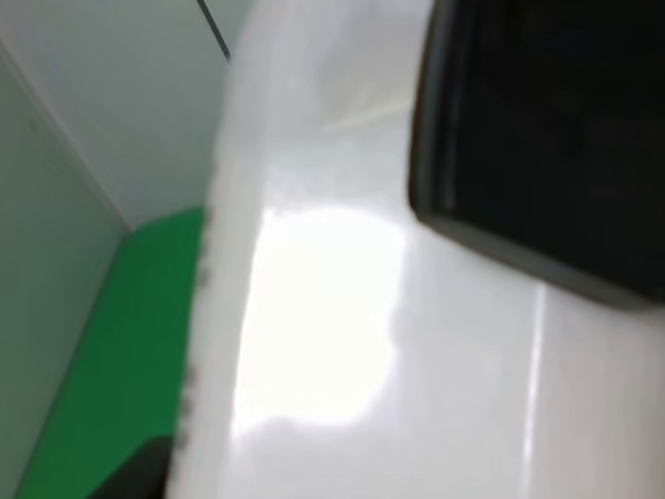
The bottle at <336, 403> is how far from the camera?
7.7 centimetres
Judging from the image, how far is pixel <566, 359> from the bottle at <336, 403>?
2.0 centimetres
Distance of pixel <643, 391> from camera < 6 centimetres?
no
